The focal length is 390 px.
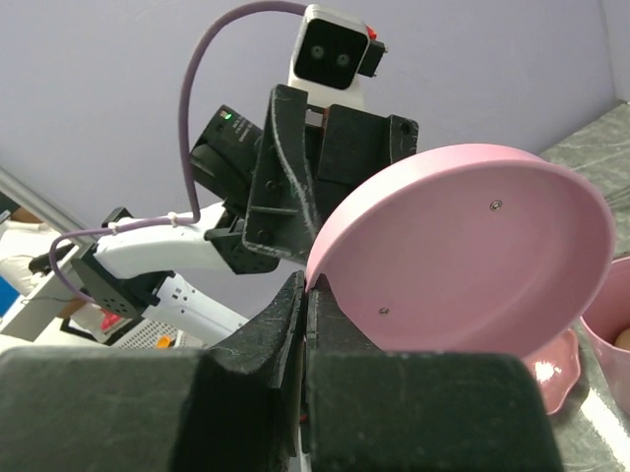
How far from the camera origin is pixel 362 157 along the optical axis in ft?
0.84

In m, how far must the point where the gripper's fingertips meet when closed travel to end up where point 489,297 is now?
0.08

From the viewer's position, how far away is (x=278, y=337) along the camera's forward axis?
85 millimetres

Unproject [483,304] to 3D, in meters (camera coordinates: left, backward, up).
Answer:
(-0.071, -0.170, -0.031)

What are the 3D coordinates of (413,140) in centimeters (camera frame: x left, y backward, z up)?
(-6.0, -25.5, 6.2)

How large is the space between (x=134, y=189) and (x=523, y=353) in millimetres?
730

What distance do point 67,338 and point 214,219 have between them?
5.862ft

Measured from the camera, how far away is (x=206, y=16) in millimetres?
597

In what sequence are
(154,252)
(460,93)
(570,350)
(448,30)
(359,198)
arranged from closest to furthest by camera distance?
(359,198) < (154,252) < (570,350) < (448,30) < (460,93)

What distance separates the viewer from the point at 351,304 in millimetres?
156

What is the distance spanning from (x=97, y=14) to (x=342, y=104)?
52.8 centimetres

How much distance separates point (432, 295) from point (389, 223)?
4.7 cm

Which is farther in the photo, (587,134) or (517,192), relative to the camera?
(587,134)

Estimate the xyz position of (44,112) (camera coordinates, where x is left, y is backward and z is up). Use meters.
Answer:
(0.464, -0.640, 0.203)

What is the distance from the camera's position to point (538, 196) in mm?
133

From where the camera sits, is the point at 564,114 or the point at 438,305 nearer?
the point at 438,305

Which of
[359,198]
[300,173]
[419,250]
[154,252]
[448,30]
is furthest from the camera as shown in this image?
[448,30]

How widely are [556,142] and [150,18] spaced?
79.3cm

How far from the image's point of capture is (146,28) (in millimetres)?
595

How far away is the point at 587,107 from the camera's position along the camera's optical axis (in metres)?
0.77

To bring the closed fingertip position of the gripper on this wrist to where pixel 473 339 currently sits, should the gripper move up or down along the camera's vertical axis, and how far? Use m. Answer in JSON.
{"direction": "down", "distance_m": 0.030}

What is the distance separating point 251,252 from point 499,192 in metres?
0.27

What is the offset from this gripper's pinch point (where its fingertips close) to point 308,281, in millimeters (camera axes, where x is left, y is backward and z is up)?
(-1, 21, 3)

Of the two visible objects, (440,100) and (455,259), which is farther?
(440,100)

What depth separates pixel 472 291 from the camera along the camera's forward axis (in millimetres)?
165

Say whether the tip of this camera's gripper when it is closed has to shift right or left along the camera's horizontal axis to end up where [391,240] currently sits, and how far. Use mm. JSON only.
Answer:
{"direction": "right", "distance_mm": 31}

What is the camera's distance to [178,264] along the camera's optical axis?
17.15 inches
